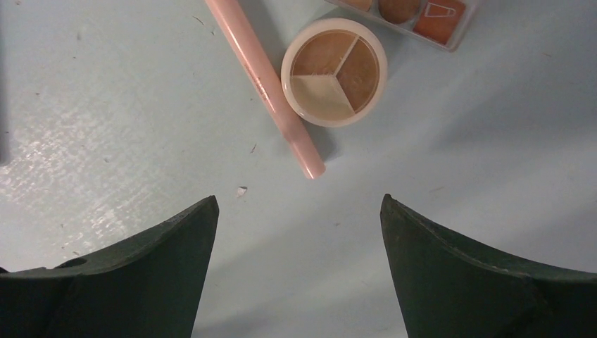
(1) When you look at this picture and think about how far things are from the camera, which would you say is nearer, point [416, 243] or point [39, 29]? Use a full sentence.
Solution: Of point [416, 243] and point [39, 29], the one in front from the camera's view is point [416, 243].
(2) Camera-wise, point [510, 106] or point [184, 253], which is closer? Use a full sentence.
Solution: From the camera's viewpoint, the closer of point [510, 106] and point [184, 253] is point [184, 253].
(3) depth of point [49, 94]
Answer in centimetres. Roughly is fine. Use a full sentence.
Solution: Judging by eye, point [49, 94] is 16 cm from the camera.
(4) Give the depth of point [481, 102] relative to the camera. Answer in centimetres. Roughly is fine. Use a full sentence.
Solution: Seen from the camera, point [481, 102] lies at a depth of 16 cm.
